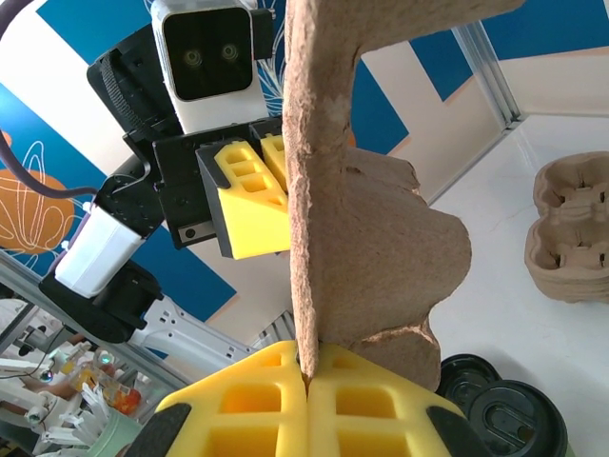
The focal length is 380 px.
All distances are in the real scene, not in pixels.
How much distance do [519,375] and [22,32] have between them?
0.888 m

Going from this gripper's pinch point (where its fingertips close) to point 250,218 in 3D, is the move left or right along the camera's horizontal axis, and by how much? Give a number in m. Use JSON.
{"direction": "left", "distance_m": 0.023}

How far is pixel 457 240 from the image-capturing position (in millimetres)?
95

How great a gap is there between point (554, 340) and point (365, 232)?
52.0 centimetres

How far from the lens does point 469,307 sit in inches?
23.11

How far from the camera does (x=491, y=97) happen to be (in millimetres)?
892

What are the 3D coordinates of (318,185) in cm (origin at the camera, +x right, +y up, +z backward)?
(0.3, 0.8, -7.1)

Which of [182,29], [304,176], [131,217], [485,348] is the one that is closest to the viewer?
[304,176]

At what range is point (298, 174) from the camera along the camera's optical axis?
69mm

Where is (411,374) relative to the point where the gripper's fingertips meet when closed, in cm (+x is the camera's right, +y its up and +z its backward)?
(3.0, -0.9, -1.4)

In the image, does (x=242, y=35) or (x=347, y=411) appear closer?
(x=347, y=411)

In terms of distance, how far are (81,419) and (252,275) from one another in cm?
42.1

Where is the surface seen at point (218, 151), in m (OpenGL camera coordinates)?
(-0.040, 0.037, -0.180)

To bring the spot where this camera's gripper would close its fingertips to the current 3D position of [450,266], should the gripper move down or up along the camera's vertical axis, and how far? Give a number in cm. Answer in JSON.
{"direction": "up", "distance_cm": 2.4}

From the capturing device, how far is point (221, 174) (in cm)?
16.5

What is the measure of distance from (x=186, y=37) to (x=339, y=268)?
144mm

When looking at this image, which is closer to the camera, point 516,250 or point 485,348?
point 485,348

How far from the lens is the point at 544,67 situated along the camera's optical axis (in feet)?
2.455

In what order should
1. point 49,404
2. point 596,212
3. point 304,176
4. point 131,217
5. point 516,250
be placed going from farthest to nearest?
point 49,404
point 516,250
point 596,212
point 131,217
point 304,176

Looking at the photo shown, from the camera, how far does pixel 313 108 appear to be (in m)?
0.062

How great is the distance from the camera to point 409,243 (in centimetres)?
8.5

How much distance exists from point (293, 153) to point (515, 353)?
542mm

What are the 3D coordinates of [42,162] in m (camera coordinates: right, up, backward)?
(-0.466, 0.119, -0.662)

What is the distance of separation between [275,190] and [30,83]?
0.678 meters

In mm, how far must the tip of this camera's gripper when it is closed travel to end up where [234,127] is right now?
144

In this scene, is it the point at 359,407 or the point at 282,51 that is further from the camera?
the point at 282,51

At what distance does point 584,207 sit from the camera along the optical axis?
1.546ft
